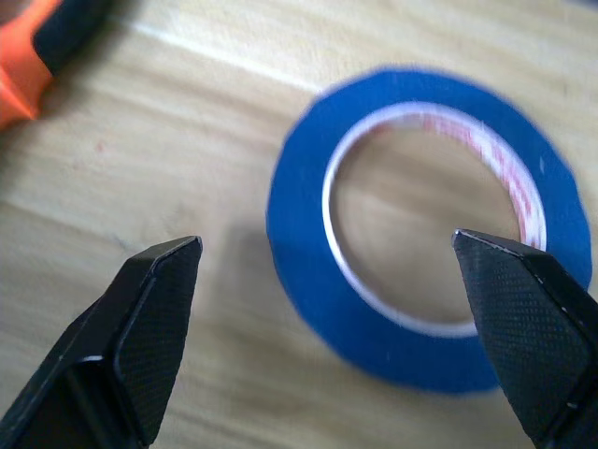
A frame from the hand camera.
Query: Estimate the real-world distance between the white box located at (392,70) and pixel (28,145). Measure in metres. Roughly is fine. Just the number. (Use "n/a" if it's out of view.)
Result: n/a
Query: Can you tell how far pixel (581,317) is from the camera (metres)? Roughly is fine. Just the number.
Result: 0.06
